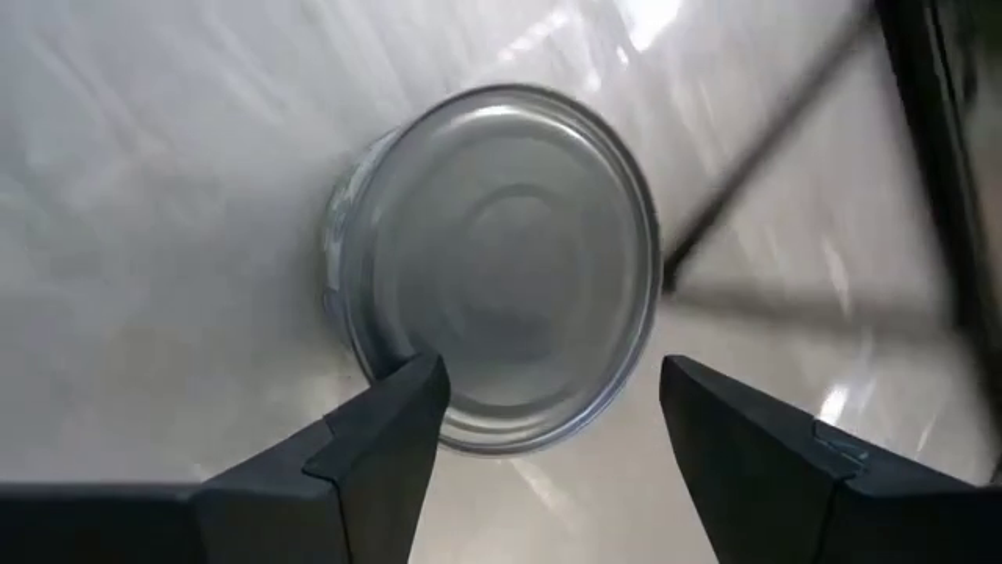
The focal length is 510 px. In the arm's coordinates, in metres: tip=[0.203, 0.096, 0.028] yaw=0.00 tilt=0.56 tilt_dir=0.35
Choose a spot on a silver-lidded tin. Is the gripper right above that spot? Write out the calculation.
Silver-lidded tin: at (501, 290)
Going straight down, the gripper lands at: (534, 367)
Gap right in the image ≈ -0.007 m
Gap up in the image ≈ 0.018 m
Image right, in the arm's axes = (cos(yaw), sin(yaw)) = (cos(0.00), sin(0.00)) = (1.000, 0.000)
Image up, in the arm's axes = (-sin(yaw), cos(yaw)) = (0.000, 1.000)
Move = gap right × image right + gap up × image up = -0.007 × (1.000, 0.000) + 0.018 × (0.000, 1.000) = (-0.007, 0.018) m
New position = tip + move = (0.203, 0.096) + (-0.007, 0.018) = (0.196, 0.114) m
Length of the move = √((-0.007)² + 0.018²) = 0.019 m
Lined up (within 0.02 m)? 0.019 < 0.02, so yes
